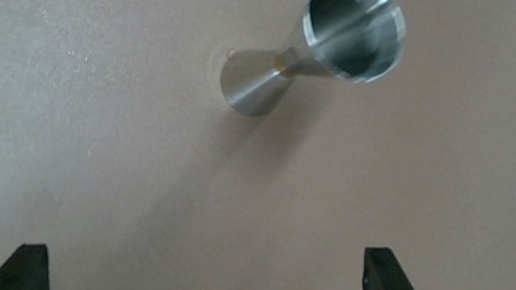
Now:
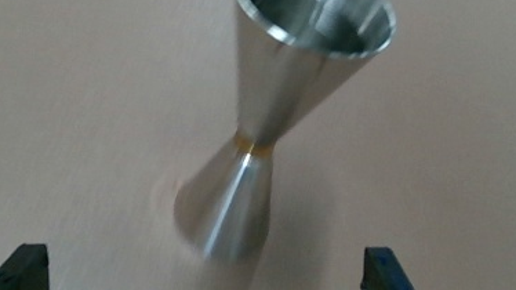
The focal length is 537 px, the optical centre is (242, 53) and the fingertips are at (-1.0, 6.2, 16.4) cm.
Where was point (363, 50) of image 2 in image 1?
[367, 72]
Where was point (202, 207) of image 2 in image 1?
[238, 79]
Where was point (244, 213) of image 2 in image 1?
[264, 95]
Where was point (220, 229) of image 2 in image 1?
[244, 96]
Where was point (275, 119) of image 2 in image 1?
[301, 72]
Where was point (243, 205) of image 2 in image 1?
[265, 91]
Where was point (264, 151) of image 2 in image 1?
[290, 74]
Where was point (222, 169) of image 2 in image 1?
[261, 66]
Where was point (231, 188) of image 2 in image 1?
[261, 80]
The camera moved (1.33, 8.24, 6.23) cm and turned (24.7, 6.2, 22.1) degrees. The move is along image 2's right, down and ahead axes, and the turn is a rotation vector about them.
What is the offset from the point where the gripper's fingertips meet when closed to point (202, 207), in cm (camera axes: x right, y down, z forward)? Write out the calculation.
Same point in image 1: (238, 79)
Lens distortion: small
Corrected for the turn = (238, 79) rotated by (-24.7, -6.2, -22.1) degrees = (236, 339)
Shift in y = 339 - 207 = 132 px
Pixels from centre = 339 - 53 = 286 px
Depth = (focal length * move down - pixels from centre * move ahead) / shift = (537 * 8.24 - 286 * 6.23) / 132 = (4424.88 - 1781.78) / 132 = 2643.1 / 132 = 20.0 cm
Right of the camera = (x - centre x) * depth / focal length = (202 - 242) * 20.0 / 537 = -1.5 cm
Down from the camera = (y - centre y) * depth / focal length = (207 - 53) * 20.0 / 537 = 5.7 cm
Offset = (right, down, depth) - fingertips = (-1.5, 5.7, 20.0) - (-1.0, 6.2, 16.4) = (-0.5, -0.5, 3.6) cm
If I closed now, would that point be between the fingertips? no
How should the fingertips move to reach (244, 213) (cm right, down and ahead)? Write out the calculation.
Same point in image 1: (264, 95)
Lens distortion: small
Corrected for the turn = (264, 95) rotated by (-24.7, -6.2, -22.1) degrees = (270, 345)
Shift in y = 345 - 213 = 132 px
Pixels from centre = 345 - 53 = 292 px
Depth = (focal length * move down - pixels from centre * move ahead) / shift = (537 * 8.24 - 292 * 6.23) / 132 = (4424.88 - 1819.16) / 132 = 2605.72 / 132 = 19.7 cm
Right of the camera = (x - centre x) * depth / focal length = (244 - 242) * 19.7 / 537 = 0.1 cm
Down from the camera = (y - centre y) * depth / focal length = (213 - 53) * 19.7 / 537 = 5.9 cm
Offset = (right, down, depth) - fingertips = (0.1, 5.9, 19.7) - (-1.0, 6.2, 16.4) = (1.1, -0.3, 3.3) cm
If I closed now, would that point be between the fingertips? no
